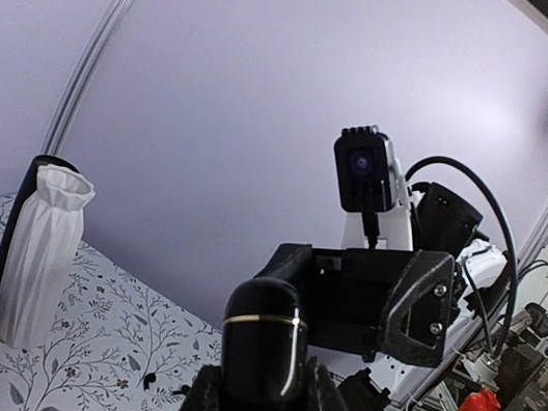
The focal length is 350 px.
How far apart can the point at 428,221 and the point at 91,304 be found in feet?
1.709

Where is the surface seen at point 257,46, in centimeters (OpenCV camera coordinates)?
(-2.9, -30.4, 62.9)

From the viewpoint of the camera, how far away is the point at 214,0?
61.8 cm

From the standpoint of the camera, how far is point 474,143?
0.626 metres

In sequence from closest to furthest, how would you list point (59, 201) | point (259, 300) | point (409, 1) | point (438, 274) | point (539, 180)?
point (259, 300)
point (438, 274)
point (59, 201)
point (409, 1)
point (539, 180)

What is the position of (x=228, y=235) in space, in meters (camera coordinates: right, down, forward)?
(-0.090, 0.059, 0.698)

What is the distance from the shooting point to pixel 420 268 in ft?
0.544

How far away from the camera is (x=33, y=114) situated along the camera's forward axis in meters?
0.588

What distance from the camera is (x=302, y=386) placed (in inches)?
3.04

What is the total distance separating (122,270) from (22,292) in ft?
1.127

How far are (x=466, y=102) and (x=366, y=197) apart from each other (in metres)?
0.551

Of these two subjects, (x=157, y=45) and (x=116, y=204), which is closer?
(x=157, y=45)

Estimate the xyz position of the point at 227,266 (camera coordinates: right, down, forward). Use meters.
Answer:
(-0.094, 0.124, 0.710)

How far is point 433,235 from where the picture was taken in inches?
10.58

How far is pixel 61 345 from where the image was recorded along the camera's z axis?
0.409m

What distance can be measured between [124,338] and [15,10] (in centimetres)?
55.7

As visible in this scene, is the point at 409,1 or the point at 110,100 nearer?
the point at 409,1

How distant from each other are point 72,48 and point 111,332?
0.548 m

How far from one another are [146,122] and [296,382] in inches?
26.95

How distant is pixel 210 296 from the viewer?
0.724 m

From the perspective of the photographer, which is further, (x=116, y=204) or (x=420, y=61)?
(x=116, y=204)

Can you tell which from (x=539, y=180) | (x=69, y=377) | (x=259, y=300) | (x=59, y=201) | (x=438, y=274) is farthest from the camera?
(x=539, y=180)

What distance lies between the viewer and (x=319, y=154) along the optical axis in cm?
65.7
